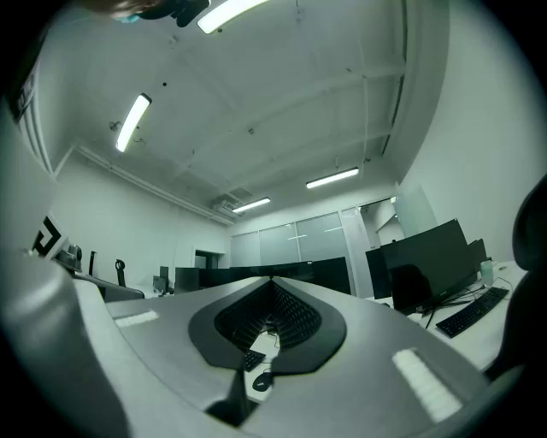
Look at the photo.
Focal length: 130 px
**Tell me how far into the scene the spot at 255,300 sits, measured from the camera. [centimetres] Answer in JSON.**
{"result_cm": 8.4}

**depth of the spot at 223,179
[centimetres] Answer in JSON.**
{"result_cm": 323.5}

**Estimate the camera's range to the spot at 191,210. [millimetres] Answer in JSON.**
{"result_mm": 3142}

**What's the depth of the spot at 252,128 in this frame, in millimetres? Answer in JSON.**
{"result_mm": 2014}

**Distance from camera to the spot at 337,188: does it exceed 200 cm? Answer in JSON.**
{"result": true}

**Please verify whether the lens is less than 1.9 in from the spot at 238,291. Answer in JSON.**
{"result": false}

